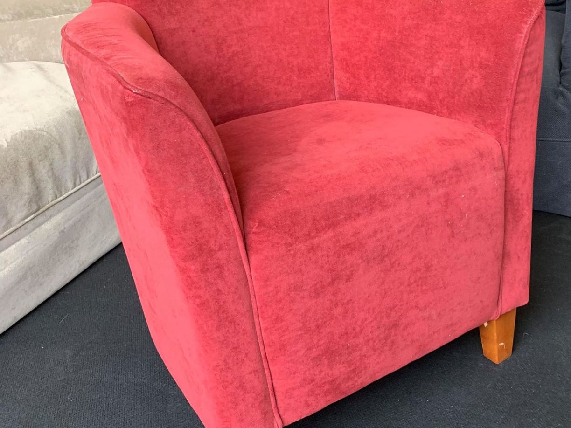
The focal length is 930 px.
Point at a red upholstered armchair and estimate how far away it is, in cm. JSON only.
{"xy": [304, 157], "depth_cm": 156.1}
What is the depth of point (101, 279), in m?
2.03
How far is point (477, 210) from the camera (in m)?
1.60
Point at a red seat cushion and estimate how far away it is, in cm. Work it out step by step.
Location: (365, 240)
Endpoints: (327, 404), (392, 108)
Size in pixels = √((392 − 327)² + (404 − 108)²) = 303 px
True size ≈ 50.2 cm
Depth = focal length × true size ÷ size in pixels = 930 × 50.2 ÷ 303 = 154.1 cm
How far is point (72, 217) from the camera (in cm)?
199.1
